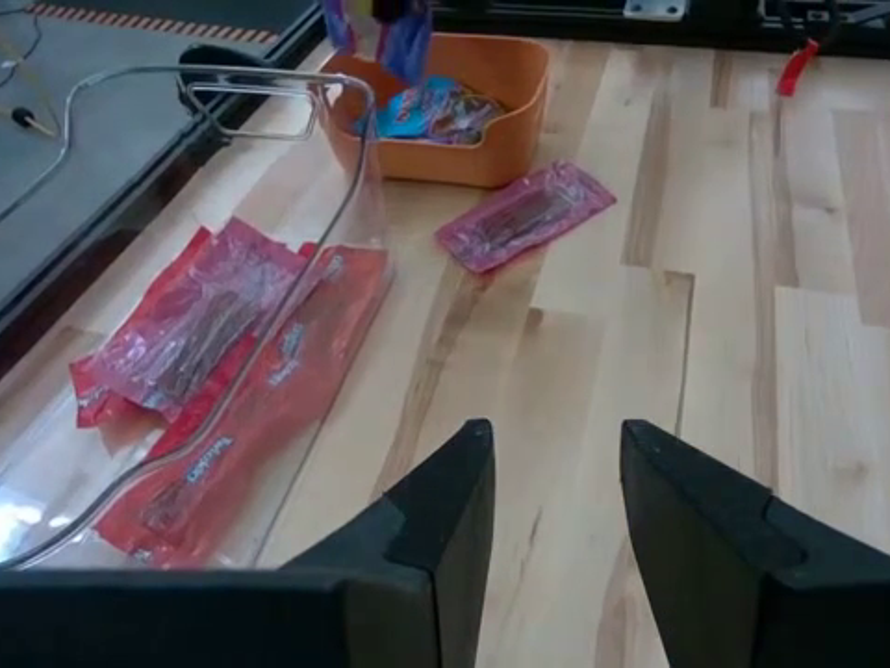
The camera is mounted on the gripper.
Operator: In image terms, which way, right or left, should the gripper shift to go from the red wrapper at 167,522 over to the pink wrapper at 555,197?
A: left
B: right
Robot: B
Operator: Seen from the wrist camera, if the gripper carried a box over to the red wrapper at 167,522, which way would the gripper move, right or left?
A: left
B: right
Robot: A
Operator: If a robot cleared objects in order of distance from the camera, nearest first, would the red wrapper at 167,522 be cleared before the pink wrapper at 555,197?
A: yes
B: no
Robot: A
